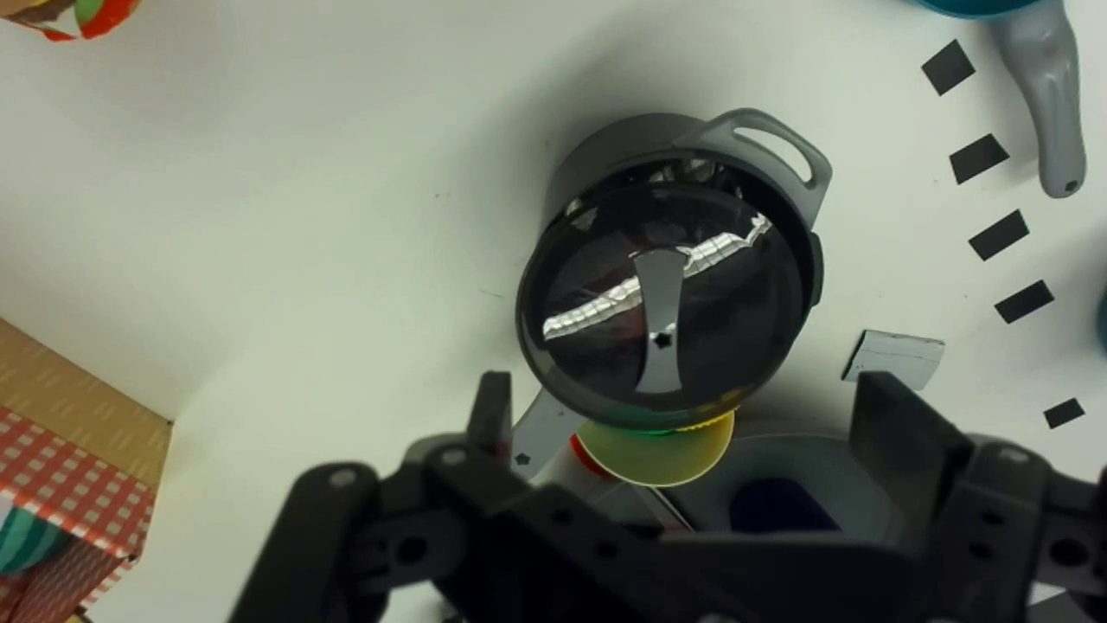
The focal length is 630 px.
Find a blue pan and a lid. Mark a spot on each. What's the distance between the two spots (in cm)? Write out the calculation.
Blue pan: at (1027, 28), depth ≈ 27.2 cm
Lid: at (662, 308), depth ≈ 24.6 cm
Offset across the image ≈ 20.1 cm
Depth offset = 27.2 - 24.6 = 2.6 cm
Straight-line distance = √(offset across the image² + depth offset²) = √(20.1² + 2.6²) = 20.3 cm
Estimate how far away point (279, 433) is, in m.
0.386
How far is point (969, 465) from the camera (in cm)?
11.4
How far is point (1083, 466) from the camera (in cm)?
42.9
